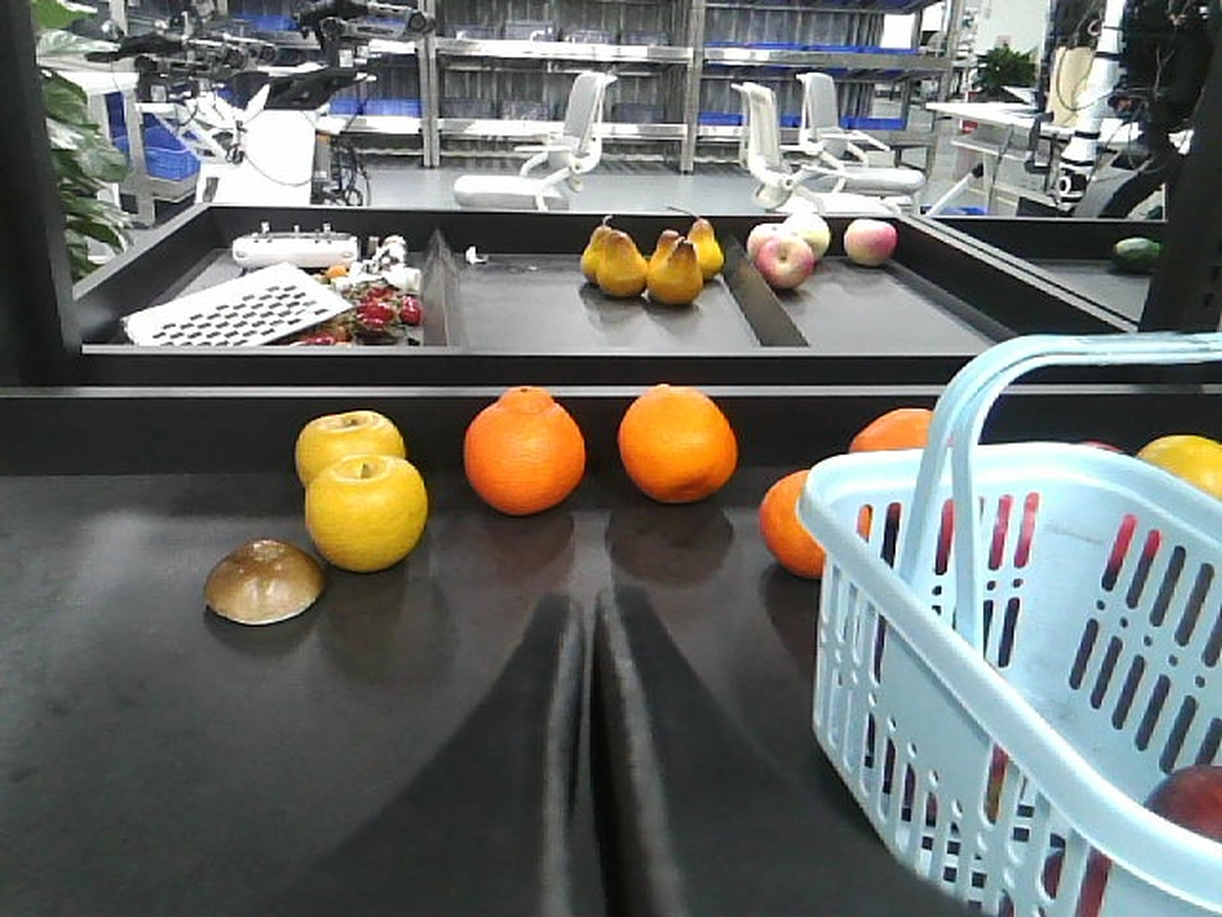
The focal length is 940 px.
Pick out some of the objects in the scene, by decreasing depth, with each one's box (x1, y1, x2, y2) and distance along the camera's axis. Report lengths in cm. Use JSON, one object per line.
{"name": "pink apple", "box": [844, 218, 897, 267], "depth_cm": 147.8}
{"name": "pink apple", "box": [747, 222, 787, 264], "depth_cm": 142.9}
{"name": "yellow pear", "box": [687, 218, 724, 279], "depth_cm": 139.1}
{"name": "yellow pear", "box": [580, 216, 611, 283], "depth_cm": 133.4}
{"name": "pink apple", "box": [754, 233, 815, 290], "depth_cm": 132.2}
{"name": "yellow pear", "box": [596, 229, 647, 298], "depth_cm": 127.8}
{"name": "yellow pear", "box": [647, 239, 705, 306], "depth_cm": 124.5}
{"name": "orange fruit", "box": [848, 407, 934, 453], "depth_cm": 70.6}
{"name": "orange fruit", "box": [619, 384, 737, 502], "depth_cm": 70.6}
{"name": "yellow apple", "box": [296, 411, 407, 485], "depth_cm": 69.2}
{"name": "orange fruit", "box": [464, 386, 586, 516], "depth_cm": 69.1}
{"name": "orange fruit", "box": [758, 470, 825, 579], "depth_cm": 63.7}
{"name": "yellow apple", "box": [306, 455, 428, 573], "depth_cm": 61.0}
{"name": "brown mushroom", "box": [204, 539, 325, 625], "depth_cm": 58.9}
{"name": "light blue plastic basket", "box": [798, 334, 1222, 917], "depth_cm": 53.0}

